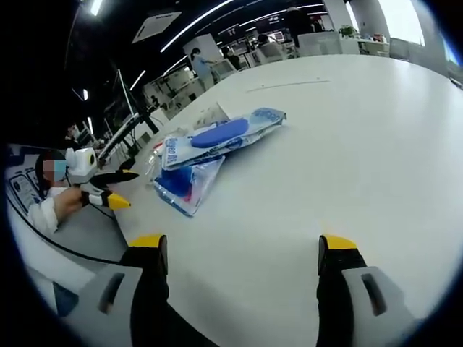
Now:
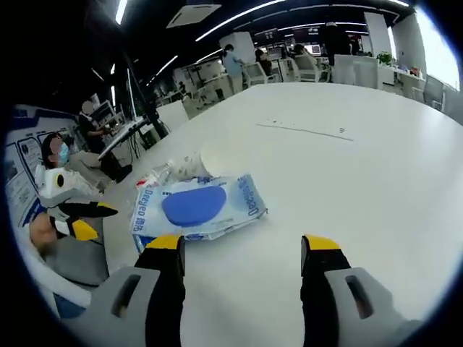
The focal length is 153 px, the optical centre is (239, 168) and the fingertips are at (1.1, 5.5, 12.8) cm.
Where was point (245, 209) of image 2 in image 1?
[268, 121]
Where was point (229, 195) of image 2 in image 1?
[250, 121]
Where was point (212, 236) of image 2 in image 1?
[250, 139]
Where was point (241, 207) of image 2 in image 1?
[264, 121]
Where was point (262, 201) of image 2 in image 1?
[281, 111]
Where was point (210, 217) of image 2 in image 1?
[242, 132]
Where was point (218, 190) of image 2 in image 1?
[240, 120]
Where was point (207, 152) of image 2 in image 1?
[221, 103]
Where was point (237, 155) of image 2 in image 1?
[241, 108]
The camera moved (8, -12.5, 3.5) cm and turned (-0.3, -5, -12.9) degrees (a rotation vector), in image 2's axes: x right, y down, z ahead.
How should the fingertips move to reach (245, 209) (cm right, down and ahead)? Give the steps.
Same point in image 1: (268, 121)
Lens distortion: small
Without the rotation = (268, 121) rotated by (0.3, 5, 12.9) degrees = (292, 128)
Disparity in y = 128 - 209 = -81 px
Pixels from centre = 128 - 168 = -40 px
Depth = (focal length × move down - pixels from centre × move ahead) / disparity = (153 × (-12.5) - (-40) × 3.5) / (-81) = (-1912.5 - (-140)) / (-81) = -1772.5 / (-81) = 21.9 cm
Right of the camera = (x - centre x) × depth / focal length = (245 - 239) × 21.9 / 153 = 0.9 cm
Down from the camera = (y - centre y) × depth / focal length = (209 - 168) × 21.9 / 153 = 5.9 cm
From the fingertips = (right, down, depth) - fingertips = (0.9, 5.9, 21.9) - (1.1, 5.5, 12.8) = (-0.2, 0.4, 9.1) cm
If I closed now, would that point be between the fingertips? no
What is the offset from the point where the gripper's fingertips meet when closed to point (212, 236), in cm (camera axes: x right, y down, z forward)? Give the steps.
Same point in image 1: (250, 139)
Lens distortion: too large to triangulate
Depth by eye ≈ 18.4 cm
Right of the camera ≈ -3.6 cm
Down from the camera ≈ 8.8 cm
From the fingertips = (right, down, depth) - fingertips = (-3.6, 8.8, 18.4) - (1.1, 5.5, 12.8) = (-4.7, 3.3, 5.6) cm
If I closed now, would that point be between the fingertips? no
